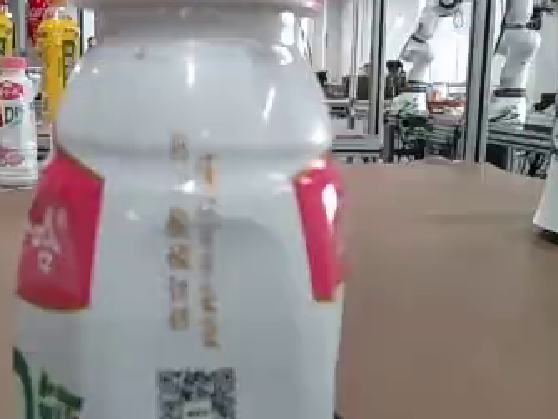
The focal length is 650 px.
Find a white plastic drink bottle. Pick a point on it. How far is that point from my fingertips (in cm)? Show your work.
Where the fingertips would meet: at (194, 399), depth ≈ 15.6 cm
White plastic drink bottle: at (179, 272), depth ≈ 9.4 cm
Ahead = object depth - fingertip depth = 9.4 - 15.6 = -6.2 cm
Right of the fingertips ≈ 0.1 cm
Down from the fingertips ≈ -3.9 cm
Straight-line distance = √(ahead² + right² + down²) = √((-6.2)² + 0.1² + (-3.9)²) = 7.3 cm
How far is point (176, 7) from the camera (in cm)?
9.9
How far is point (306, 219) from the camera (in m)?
0.099
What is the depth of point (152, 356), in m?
0.095
